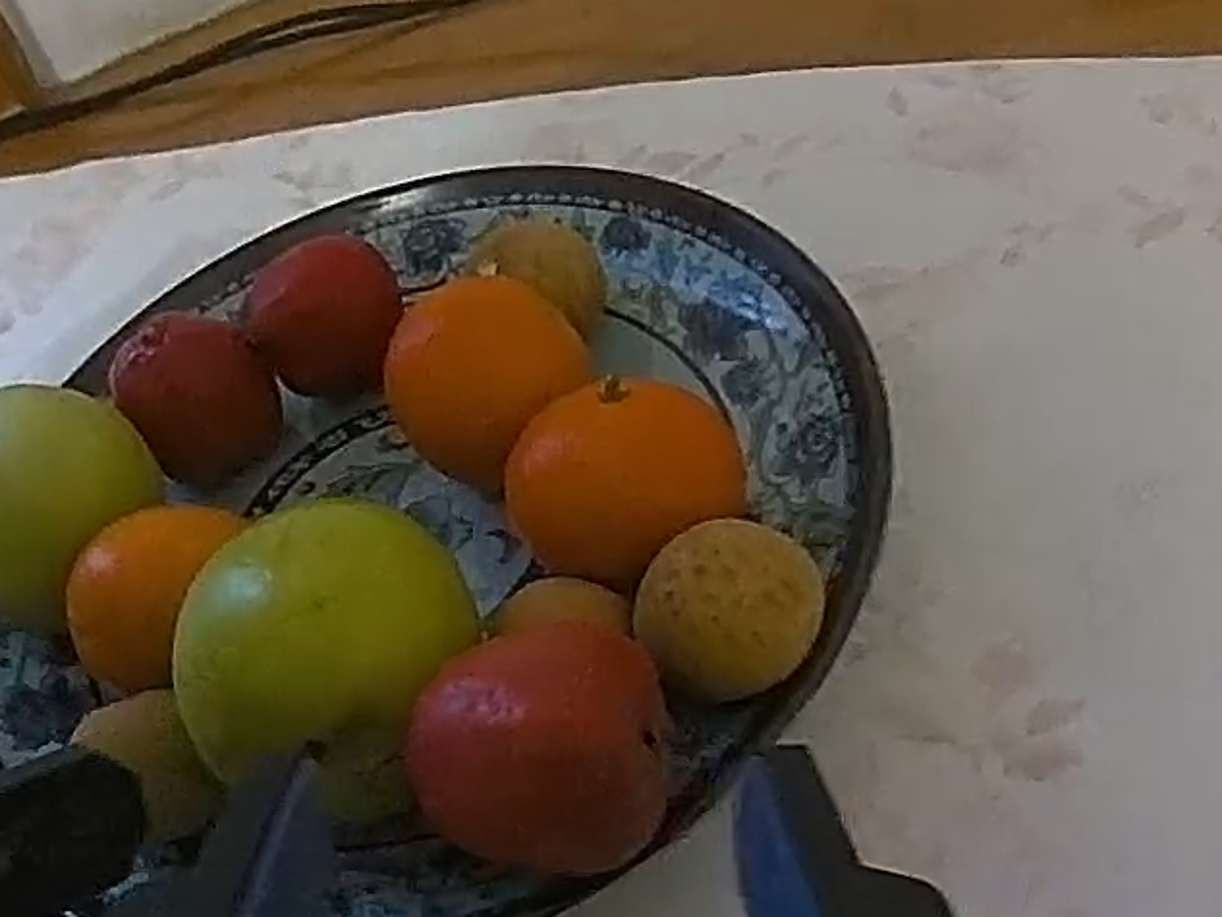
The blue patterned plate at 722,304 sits 8.6 inches from the camera.
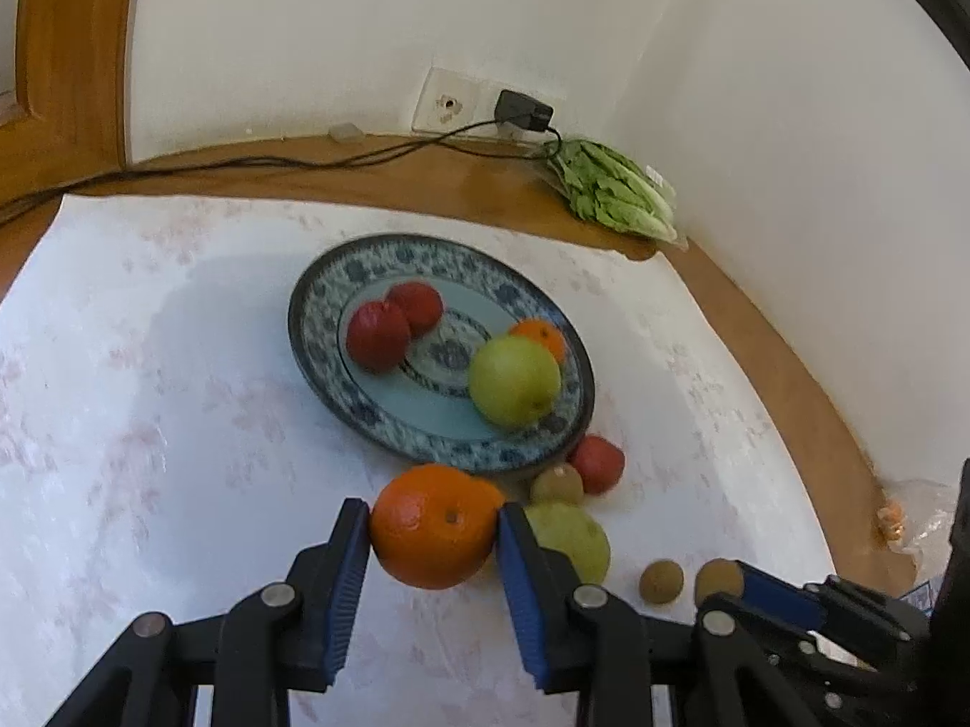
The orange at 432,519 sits 4.2 inches from the camera.
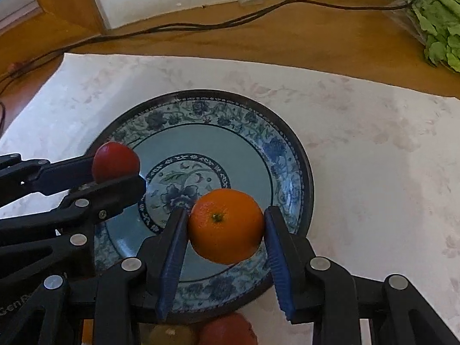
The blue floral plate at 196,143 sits 8.2 inches from the camera.
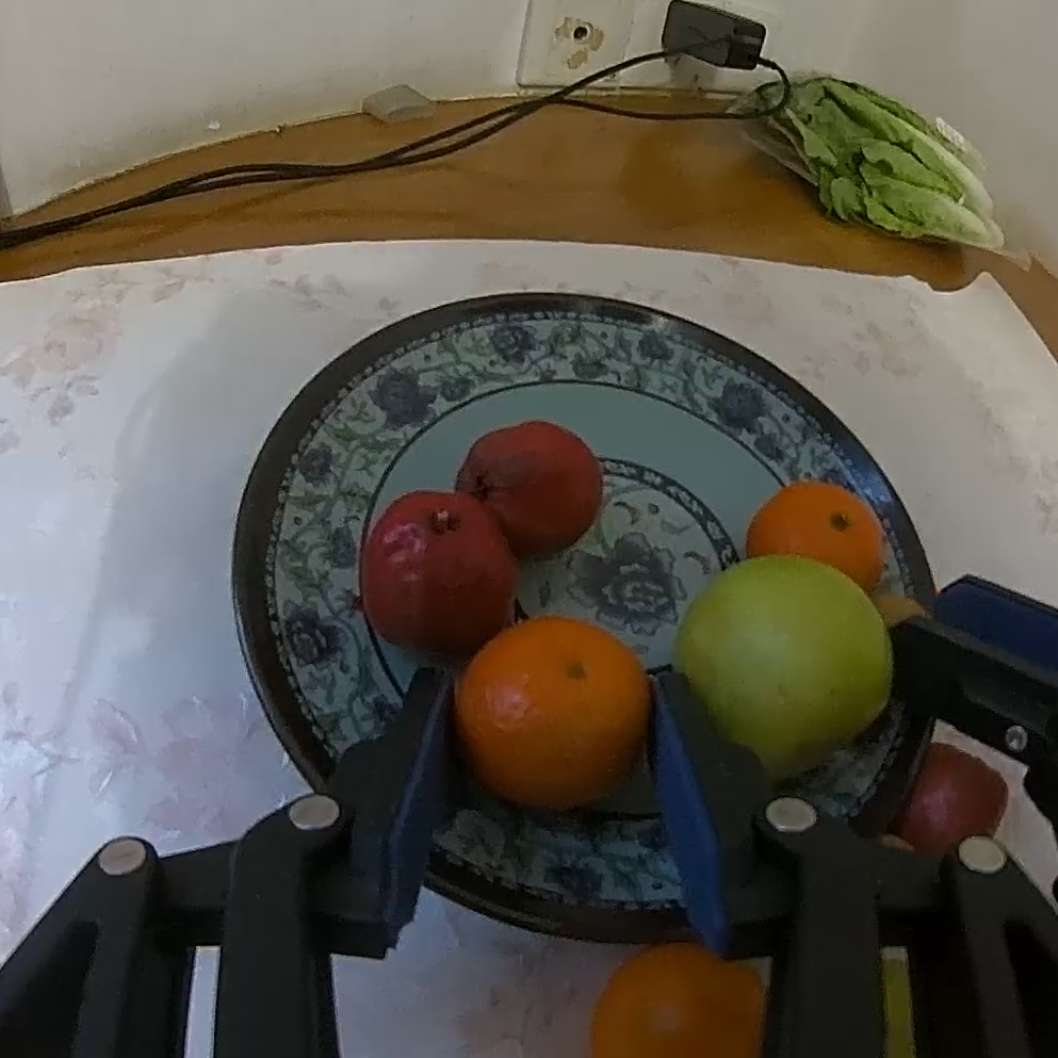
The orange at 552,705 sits 4.1 inches from the camera.
